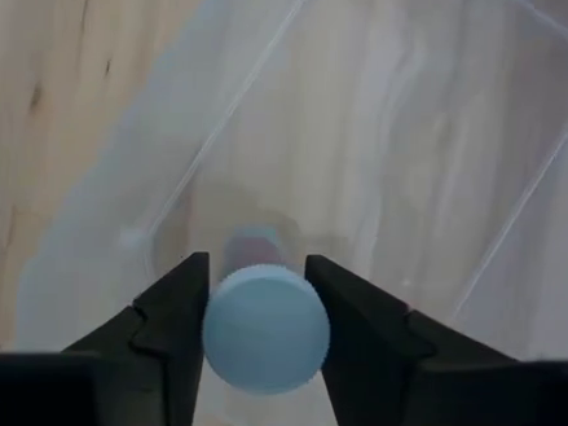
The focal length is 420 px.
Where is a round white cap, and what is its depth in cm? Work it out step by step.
Location: (265, 328)
Opposite edges: (259, 392), (273, 266)
Apparent size = √((273 - 259)² + (392 - 266)²) = 127 px
True size ≈ 2.4 cm
Depth = focal length × true size / apparent size = 420 × 2.4 / 127 = 7.9 cm
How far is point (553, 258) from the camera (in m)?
0.16
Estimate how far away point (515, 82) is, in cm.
16.2
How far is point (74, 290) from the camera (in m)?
0.15
